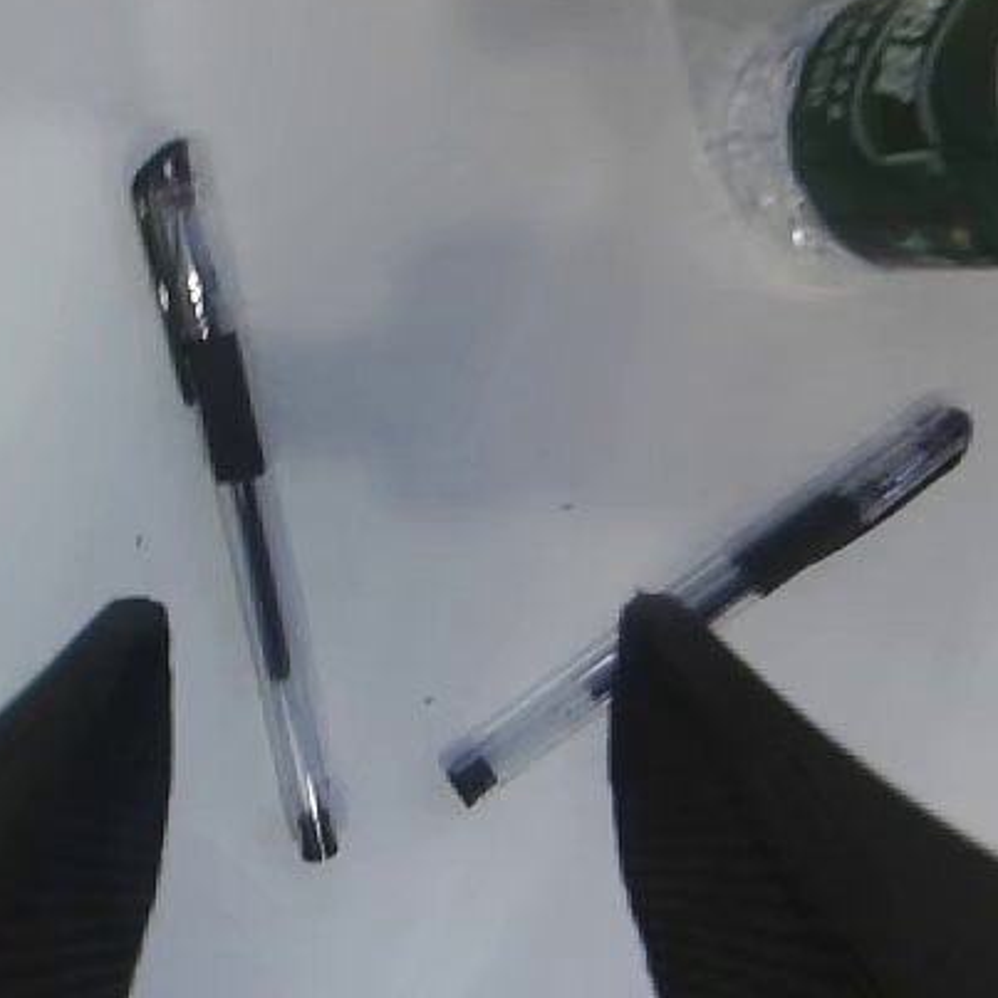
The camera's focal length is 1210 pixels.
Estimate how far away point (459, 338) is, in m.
0.259
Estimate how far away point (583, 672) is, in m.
0.274
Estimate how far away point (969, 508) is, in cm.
30.3
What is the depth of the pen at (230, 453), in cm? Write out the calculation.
Real size ~ 14.8 cm
Endpoints: (155, 155), (332, 856)
Size in the image = sqrt((332 - 155)**2 + (856 - 155)**2) = 723 px
Distance from the camera = focal length * real size / size in the image = 1210 * 14.8 / 723 = 24.8 cm
